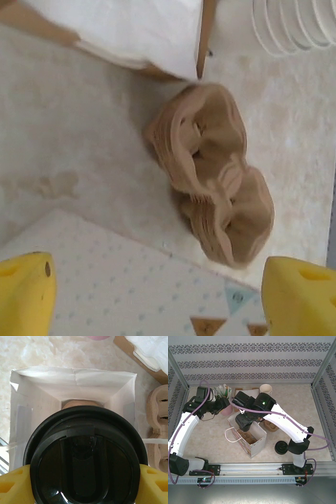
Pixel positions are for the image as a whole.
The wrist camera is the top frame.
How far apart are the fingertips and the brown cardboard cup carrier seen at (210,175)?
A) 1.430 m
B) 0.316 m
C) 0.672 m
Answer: B
